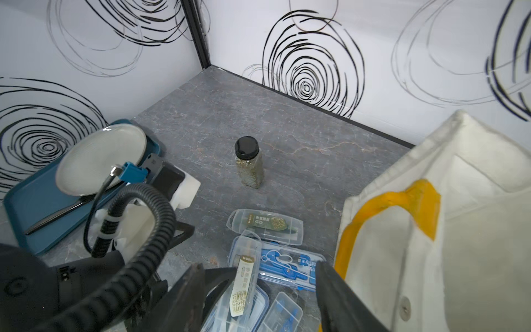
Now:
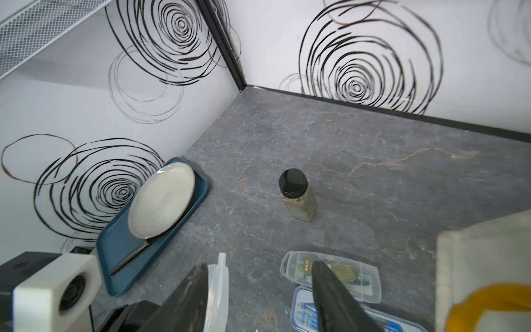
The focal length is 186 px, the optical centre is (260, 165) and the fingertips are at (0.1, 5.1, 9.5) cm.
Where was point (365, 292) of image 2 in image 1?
[292, 238]
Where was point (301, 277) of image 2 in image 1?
[243, 229]
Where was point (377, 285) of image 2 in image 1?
[301, 233]
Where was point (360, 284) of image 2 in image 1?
[289, 232]
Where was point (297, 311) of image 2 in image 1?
[235, 254]
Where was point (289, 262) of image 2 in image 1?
[235, 217]
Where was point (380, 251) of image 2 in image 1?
[307, 210]
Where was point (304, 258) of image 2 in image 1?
[249, 214]
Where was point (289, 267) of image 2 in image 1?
[234, 221]
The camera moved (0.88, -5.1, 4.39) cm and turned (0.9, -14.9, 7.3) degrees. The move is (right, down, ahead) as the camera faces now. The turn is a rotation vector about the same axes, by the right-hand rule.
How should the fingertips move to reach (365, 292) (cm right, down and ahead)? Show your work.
Same point in image 1: (292, 238)
Lens distortion: small
With the camera's turn undone = (292, 238) rotated by (-0.9, 14.9, -7.3) degrees = (356, 240)
Disparity in y = 240 - 292 = -52 px
Pixels from centre = 240 - 165 = 75 px
Depth = (focal length * move down - pixels from centre * move ahead) / disparity = (186 * (-5.1) - 75 * 4.39) / (-52) = (-948.6 - 329.25) / (-52) = -1277.85 / (-52) = 24.6 cm
Right of the camera ~ 14.1 cm
Down from the camera ~ 15.8 cm
Offset = (right, down, depth) - fingertips = (14.1, 15.8, 24.6) - (0.1, 5.1, 9.5) = (14.0, 10.7, 15.1) cm
Between the fingers? no
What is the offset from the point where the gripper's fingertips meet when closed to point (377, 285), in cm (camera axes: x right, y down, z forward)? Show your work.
Same point in image 1: (301, 233)
Lens distortion: small
With the camera's turn undone = (301, 233) rotated by (-0.9, 14.9, -7.3) degrees = (366, 234)
Disparity in y = 234 - 285 = -51 px
Pixels from centre = 234 - 165 = 69 px
Depth = (focal length * move down - pixels from centre * move ahead) / disparity = (186 * (-5.1) - 69 * 4.39) / (-51) = (-948.6 - 302.91) / (-51) = -1251.51 / (-51) = 24.5 cm
Right of the camera ~ 15.6 cm
Down from the camera ~ 14.9 cm
Offset = (right, down, depth) - fingertips = (15.6, 14.9, 24.5) - (0.1, 5.1, 9.5) = (15.5, 9.8, 15.0) cm
Between the fingers? no
